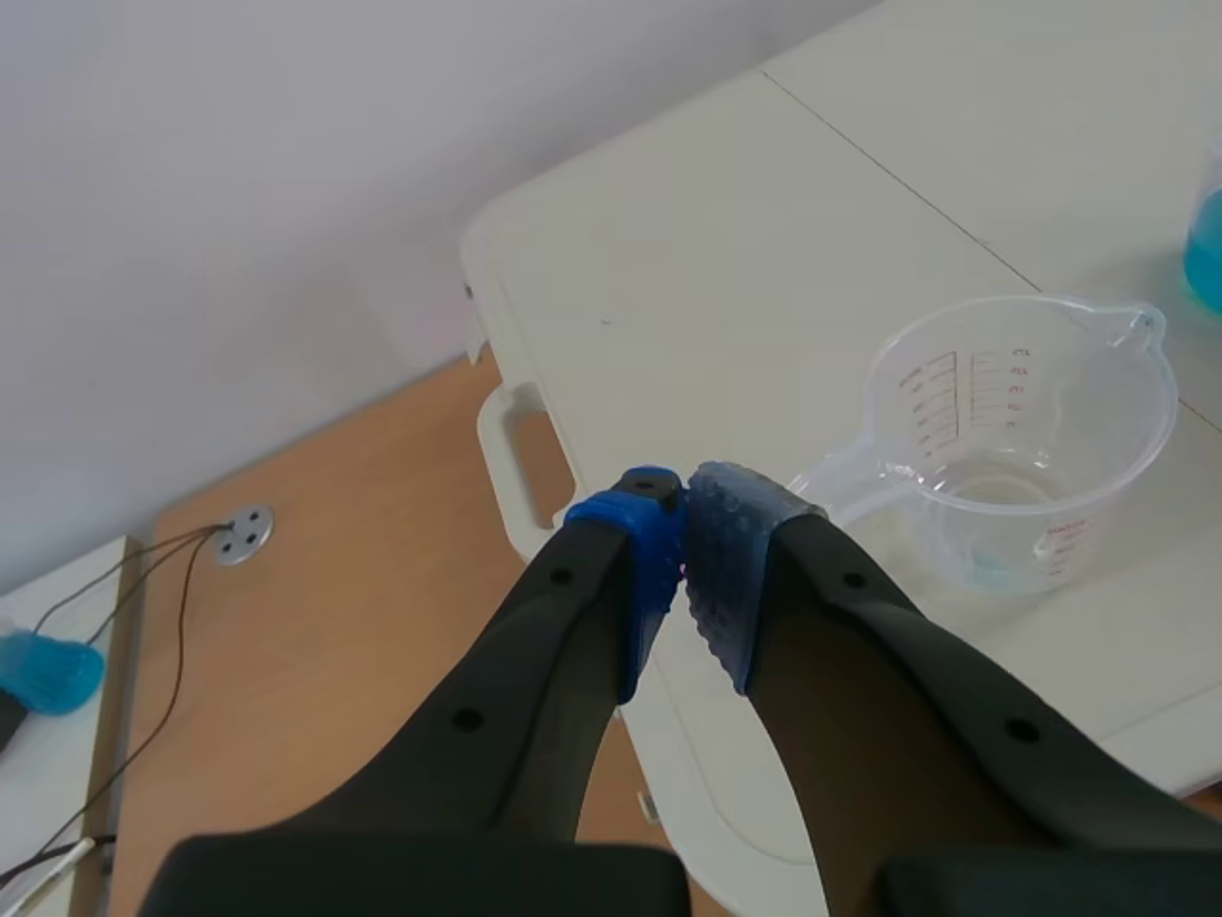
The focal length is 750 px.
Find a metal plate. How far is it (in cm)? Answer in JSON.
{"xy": [252, 524], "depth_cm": 78.2}
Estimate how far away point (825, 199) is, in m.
0.466
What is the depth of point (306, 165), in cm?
65.4
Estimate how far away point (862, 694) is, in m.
0.078
